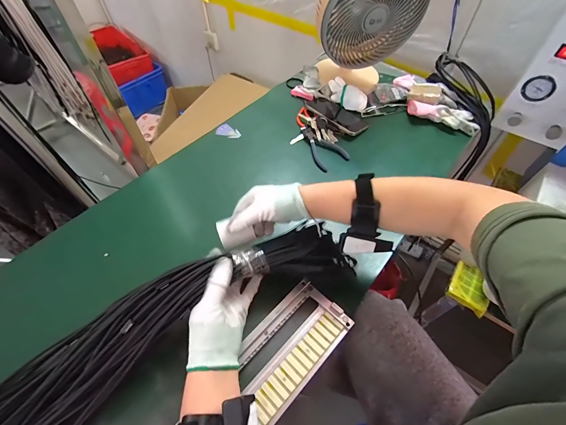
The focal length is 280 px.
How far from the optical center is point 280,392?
370mm

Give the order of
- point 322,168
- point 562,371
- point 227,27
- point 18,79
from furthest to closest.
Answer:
1. point 227,27
2. point 18,79
3. point 322,168
4. point 562,371

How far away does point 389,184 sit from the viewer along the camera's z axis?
352 mm

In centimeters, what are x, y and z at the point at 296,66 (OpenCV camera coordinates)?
(6.3, -65.8, 126.2)

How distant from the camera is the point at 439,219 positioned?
331 millimetres

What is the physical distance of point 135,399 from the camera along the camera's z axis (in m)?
0.370

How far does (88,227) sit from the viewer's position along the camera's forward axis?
560 mm

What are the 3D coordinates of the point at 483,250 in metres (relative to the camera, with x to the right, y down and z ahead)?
(0.197, 0.037, 0.276)

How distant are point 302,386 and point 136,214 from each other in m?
0.491

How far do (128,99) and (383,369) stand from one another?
6.531 ft

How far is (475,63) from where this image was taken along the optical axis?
32.42 inches

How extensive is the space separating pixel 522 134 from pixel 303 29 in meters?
0.860

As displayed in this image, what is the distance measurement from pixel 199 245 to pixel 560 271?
2.120ft

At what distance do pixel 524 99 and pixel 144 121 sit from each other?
5.528 ft

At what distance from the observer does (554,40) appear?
0.576 metres

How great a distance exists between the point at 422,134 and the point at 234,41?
113.2cm

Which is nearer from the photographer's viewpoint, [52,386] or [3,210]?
[52,386]

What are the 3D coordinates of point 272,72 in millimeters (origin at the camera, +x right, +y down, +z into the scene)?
(-53, -696, 1392)

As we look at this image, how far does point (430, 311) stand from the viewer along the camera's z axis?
77.7 centimetres

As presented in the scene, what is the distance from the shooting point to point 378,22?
0.585 meters

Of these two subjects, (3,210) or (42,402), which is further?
(3,210)

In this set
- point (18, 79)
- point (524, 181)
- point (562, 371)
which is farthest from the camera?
point (524, 181)

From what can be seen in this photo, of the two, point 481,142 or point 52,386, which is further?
point 481,142
